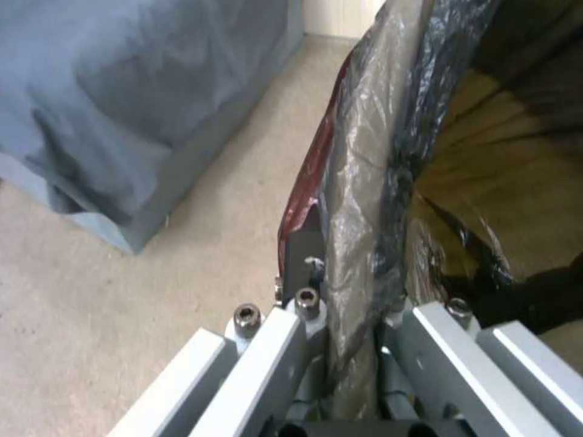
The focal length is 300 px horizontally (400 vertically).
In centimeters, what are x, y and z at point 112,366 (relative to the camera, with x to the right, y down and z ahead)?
(-28.3, 17.6, 47.2)

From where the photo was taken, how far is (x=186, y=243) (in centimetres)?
59.2

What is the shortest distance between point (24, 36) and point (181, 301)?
1.259 ft

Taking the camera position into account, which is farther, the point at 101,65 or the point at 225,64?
the point at 225,64

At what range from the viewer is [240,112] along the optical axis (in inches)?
30.30

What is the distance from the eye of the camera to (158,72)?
48.0 cm

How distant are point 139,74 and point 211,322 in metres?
0.311

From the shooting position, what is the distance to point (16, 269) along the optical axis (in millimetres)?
615

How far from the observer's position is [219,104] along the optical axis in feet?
2.018

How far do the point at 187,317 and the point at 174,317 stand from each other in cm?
2.2

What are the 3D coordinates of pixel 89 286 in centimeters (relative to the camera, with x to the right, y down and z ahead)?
(-38.3, 9.8, 56.6)

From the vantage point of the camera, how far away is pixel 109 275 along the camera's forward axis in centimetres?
57.4

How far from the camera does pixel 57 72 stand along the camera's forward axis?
1.255 feet

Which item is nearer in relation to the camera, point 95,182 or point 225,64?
point 95,182

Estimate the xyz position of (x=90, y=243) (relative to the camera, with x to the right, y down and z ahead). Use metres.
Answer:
(-0.421, 0.040, 0.626)

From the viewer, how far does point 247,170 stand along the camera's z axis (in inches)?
26.90

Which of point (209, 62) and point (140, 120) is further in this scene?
point (209, 62)

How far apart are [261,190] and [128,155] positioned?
27.4cm

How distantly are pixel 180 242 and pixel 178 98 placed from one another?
0.207 meters

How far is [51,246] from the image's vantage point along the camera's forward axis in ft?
2.101

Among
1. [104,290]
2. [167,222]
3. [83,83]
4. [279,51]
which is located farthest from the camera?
[279,51]

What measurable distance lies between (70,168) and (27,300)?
0.306 metres

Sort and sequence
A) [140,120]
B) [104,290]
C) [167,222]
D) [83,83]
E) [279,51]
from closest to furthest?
1. [83,83]
2. [140,120]
3. [104,290]
4. [167,222]
5. [279,51]
